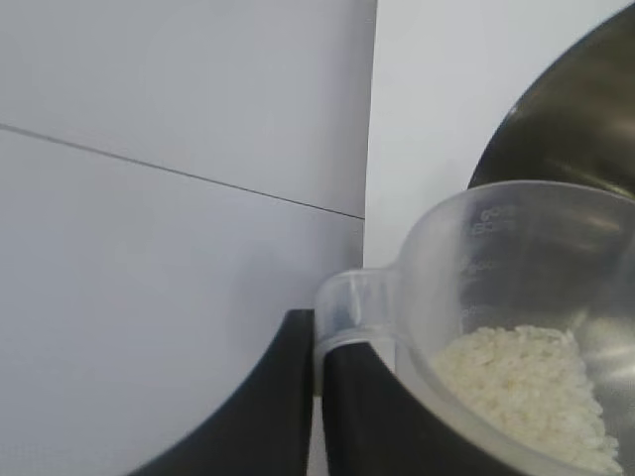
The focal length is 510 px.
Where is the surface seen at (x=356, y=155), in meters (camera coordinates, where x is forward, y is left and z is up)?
(0.605, -0.040, 0.081)

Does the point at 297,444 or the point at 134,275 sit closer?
the point at 297,444

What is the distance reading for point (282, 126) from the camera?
0.559 metres

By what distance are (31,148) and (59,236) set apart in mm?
76

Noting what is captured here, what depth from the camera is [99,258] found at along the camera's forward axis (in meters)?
0.424

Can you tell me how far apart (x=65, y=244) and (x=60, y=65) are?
159 mm

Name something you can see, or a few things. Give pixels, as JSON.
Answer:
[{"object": "bowl", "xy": [576, 128]}]

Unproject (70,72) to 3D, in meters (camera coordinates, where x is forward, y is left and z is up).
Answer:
(0.454, 0.220, 0.132)

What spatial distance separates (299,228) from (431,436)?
46.9 centimetres

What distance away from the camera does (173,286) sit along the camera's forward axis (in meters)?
0.449

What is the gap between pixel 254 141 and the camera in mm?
536

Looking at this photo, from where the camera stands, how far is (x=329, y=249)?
21.67 inches

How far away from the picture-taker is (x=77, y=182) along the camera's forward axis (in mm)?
433

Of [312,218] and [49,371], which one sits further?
[312,218]

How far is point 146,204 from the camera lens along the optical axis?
45.7cm

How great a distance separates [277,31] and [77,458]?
463mm

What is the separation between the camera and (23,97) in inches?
16.85
